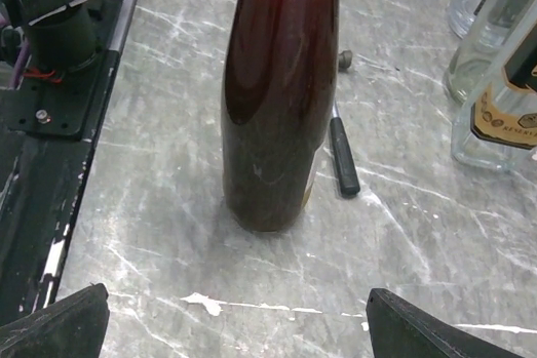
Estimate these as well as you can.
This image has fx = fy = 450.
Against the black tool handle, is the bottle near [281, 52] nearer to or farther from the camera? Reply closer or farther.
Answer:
closer
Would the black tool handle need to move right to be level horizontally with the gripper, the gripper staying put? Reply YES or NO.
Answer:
NO
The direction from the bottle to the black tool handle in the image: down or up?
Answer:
down
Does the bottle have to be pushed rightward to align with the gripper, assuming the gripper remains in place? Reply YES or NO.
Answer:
NO
